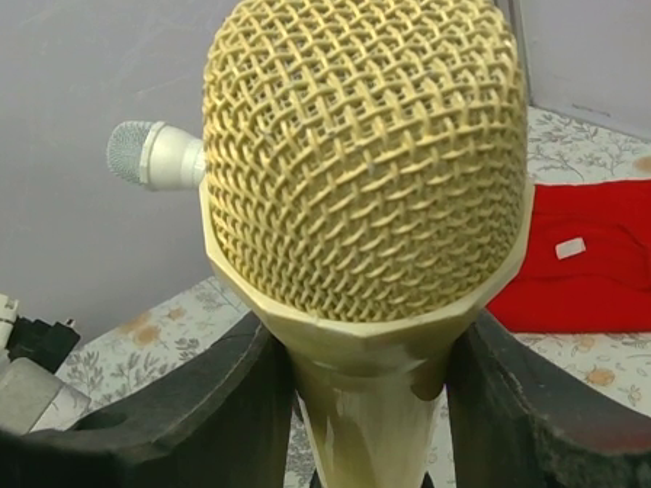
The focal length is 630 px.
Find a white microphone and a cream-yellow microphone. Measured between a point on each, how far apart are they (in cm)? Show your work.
White microphone: at (154, 154), depth ≈ 41.5 cm
Cream-yellow microphone: at (368, 190), depth ≈ 7.8 cm
Offset across the image ≈ 15.0 cm
Depth offset = 41.5 − 7.8 = 33.7 cm
Straight-line distance = √(offset across the image² + depth offset²) = √(15.0² + 33.7²) = 36.9 cm
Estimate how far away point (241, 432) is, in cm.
8.5
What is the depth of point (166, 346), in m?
0.64
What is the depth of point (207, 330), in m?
0.65
